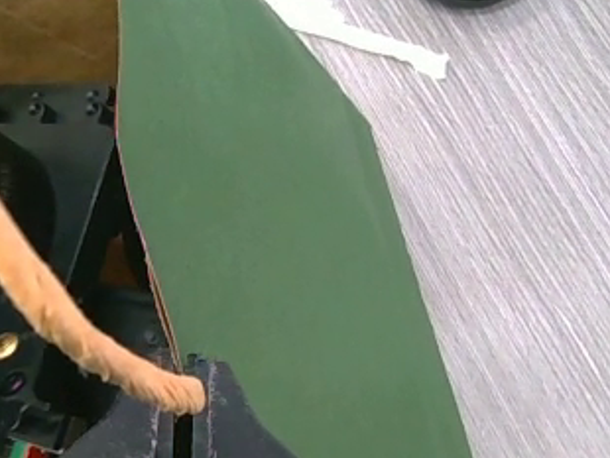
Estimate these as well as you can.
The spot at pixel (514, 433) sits 411 mm from the camera.
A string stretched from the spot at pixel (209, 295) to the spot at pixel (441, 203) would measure 309 mm.
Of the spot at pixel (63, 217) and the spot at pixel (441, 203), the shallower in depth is the spot at pixel (63, 217).
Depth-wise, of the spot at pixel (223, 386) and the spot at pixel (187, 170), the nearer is the spot at pixel (223, 386).
